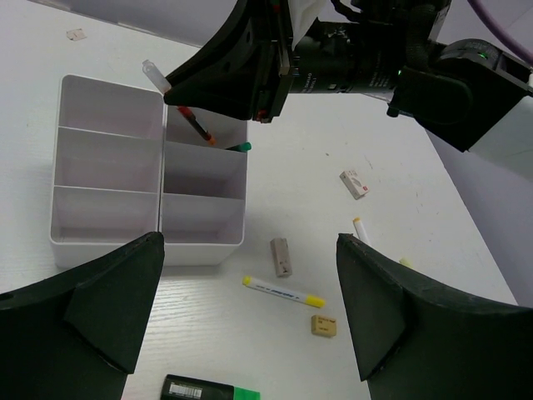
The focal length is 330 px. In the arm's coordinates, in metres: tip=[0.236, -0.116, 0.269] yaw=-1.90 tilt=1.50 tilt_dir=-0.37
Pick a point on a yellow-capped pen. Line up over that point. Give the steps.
Yellow-capped pen: at (251, 282)
Going straight down, the gripper lands at: (143, 343)
Offset right in the picture ~ 0.118 m
Offset up in the picture ~ 0.084 m
Picture right, in the arm's axes = (cos(yaw), sin(yaw)) = (cos(-1.90), sin(-1.90)) = (-0.323, -0.946)
Picture up, in the arm's axes = (-sin(yaw), cos(yaw)) = (0.946, -0.323)
Move = offset right * picture right + offset up * picture up = 0.118 * (-0.323, -0.946) + 0.084 * (0.946, -0.323) = (0.041, -0.139) m
New position = tip + move = (0.236, -0.116) + (0.041, -0.139) = (0.277, -0.255) m
Distance to move = sqrt(0.041**2 + (-0.139)**2) = 0.145 m
Lined up to begin with (within 0.02 m)? 0.145 >= 0.02, so no
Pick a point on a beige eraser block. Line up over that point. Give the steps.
Beige eraser block: at (322, 325)
Going straight down, the gripper lands at: (143, 343)
Offset right in the picture ~ 0.222 m
Offset up in the picture ~ 0.041 m
Picture right, in the arm's axes = (cos(yaw), sin(yaw)) = (cos(-1.90), sin(-1.90)) = (-0.323, -0.946)
Picture up, in the arm's axes = (-sin(yaw), cos(yaw)) = (0.946, -0.323)
Move = offset right * picture right + offset up * picture up = 0.222 * (-0.323, -0.946) + 0.041 * (0.946, -0.323) = (-0.033, -0.223) m
New position = tip + move = (0.236, -0.116) + (-0.033, -0.223) = (0.203, -0.339) m
Distance to move = sqrt((-0.033)**2 + (-0.223)**2) = 0.225 m
Lined up to begin with (within 0.02 m)? 0.225 >= 0.02, so no
